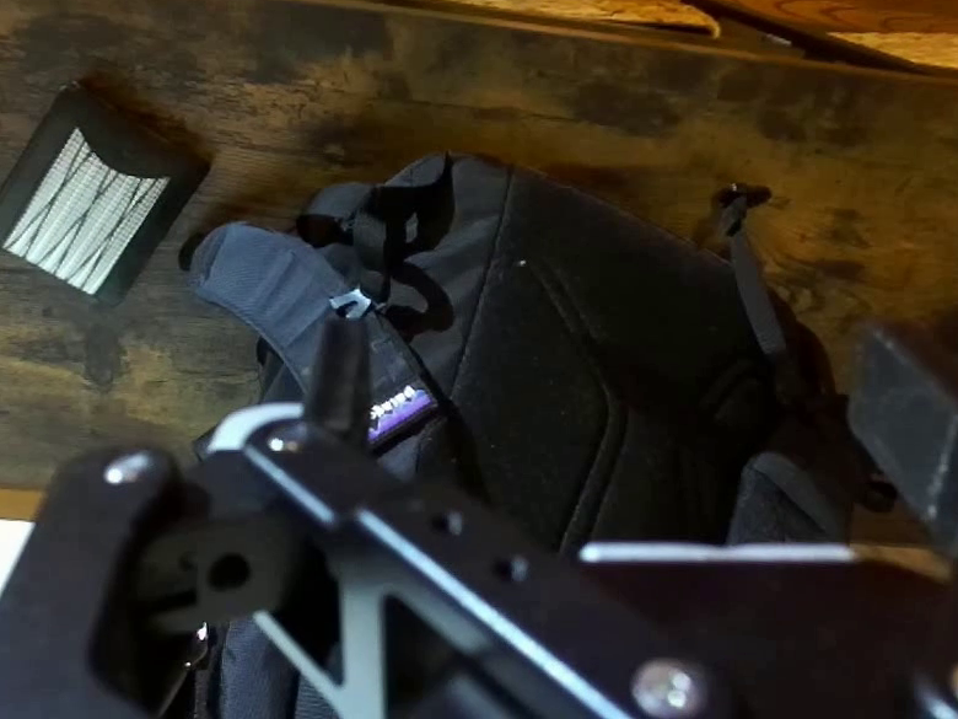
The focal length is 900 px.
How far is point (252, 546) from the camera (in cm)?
11.4
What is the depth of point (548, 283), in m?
0.472
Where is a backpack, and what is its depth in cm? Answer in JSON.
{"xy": [597, 388], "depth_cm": 45.0}
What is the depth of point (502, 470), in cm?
41.0
